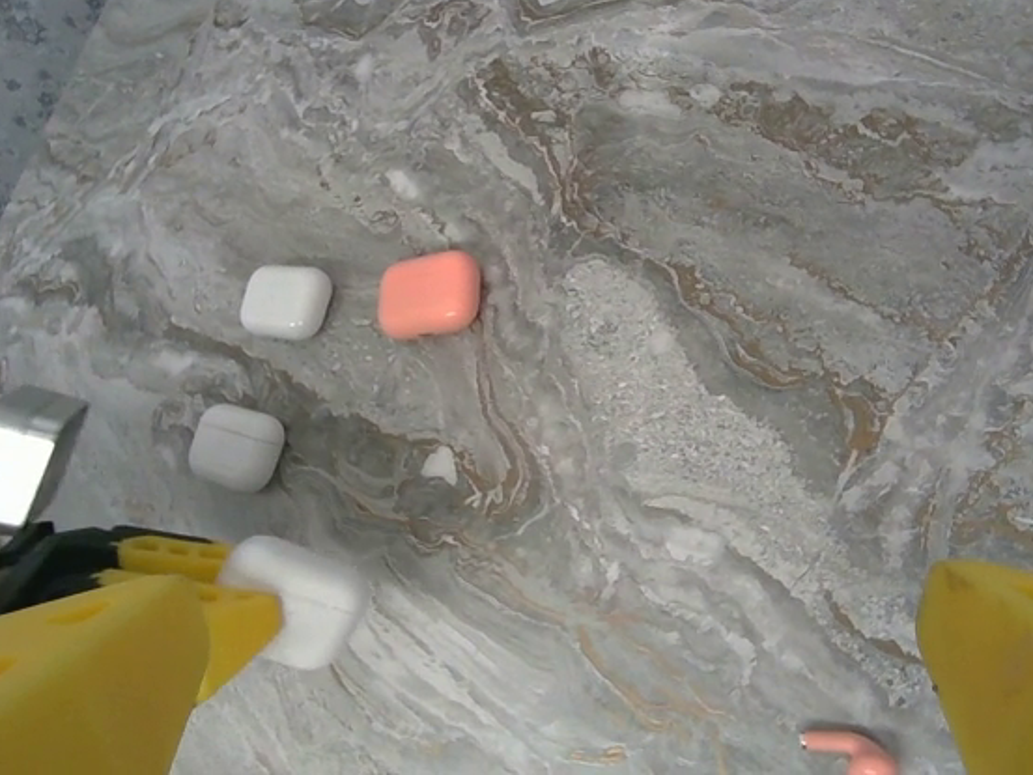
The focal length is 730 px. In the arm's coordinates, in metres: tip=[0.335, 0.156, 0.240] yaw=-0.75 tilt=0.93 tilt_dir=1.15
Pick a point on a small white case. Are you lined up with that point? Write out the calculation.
Small white case: pixel (286, 299)
Going straight down, the gripper lands at: (794, 633)
Gap right in the picture ≈ -0.257 m
Gap up in the picture ≈ 0.187 m
Picture right, in the arm's axes = (cos(yaw), sin(yaw)) = (cos(-0.75), sin(-0.75)) = (0.732, -0.682)
Picture up, in the arm's axes = (-sin(yaw), cos(yaw)) = (0.682, 0.732)
Move = gap right × picture right + gap up × picture up = -0.257 × (0.732, -0.682) + 0.187 × (0.682, 0.732) = (-0.061, 0.312) m
New position = tip + move = (0.335, 0.156) + (-0.061, 0.312) = (0.274, 0.468) m
Distance to move = √((-0.061)² + 0.312²) = 0.318 m
Lined up (within 0.02 m)? 0.318 ≥ 0.02, so no
